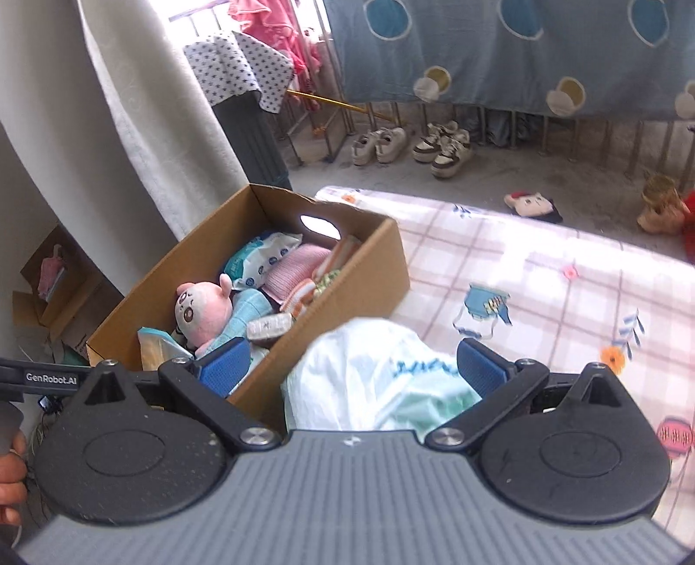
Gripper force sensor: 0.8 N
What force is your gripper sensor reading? My gripper force sensor reads 0.8 N.
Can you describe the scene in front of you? My gripper is open in front of a cardboard box holding a pink plush toy and several soft, pastel-coloured items, with a white plastic bag beside it. They rest next to or on a surface covered in a pale checked sheet with small printed pictures. Behind it are two pairs of shoes on the floor, a blue patterned curtain and some hanging cloths.
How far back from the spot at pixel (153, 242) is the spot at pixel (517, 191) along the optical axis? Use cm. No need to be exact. 35 centimeters
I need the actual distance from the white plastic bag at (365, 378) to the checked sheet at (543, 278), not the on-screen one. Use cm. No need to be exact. 32 centimeters
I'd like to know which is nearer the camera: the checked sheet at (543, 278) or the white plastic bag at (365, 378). the white plastic bag
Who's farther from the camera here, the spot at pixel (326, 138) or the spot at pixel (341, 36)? the spot at pixel (326, 138)
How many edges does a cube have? Twelve edges
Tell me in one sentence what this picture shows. A robot gripper reaches towards an open cardboard box of soft items and a white plastic bag beside a pale checked sheet, with shoes and curtains in the background.
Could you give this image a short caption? Gripper by a box of soft things
